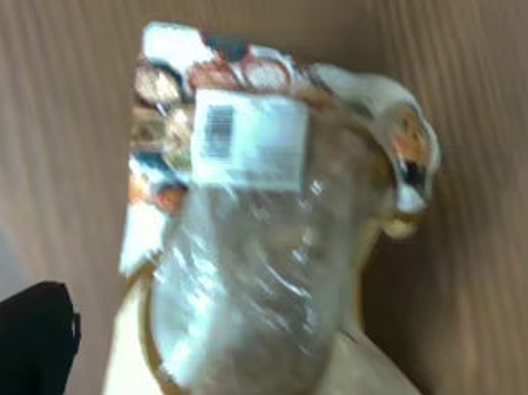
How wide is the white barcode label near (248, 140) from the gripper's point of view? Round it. 2 inches.
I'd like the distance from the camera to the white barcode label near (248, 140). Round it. 9 inches.
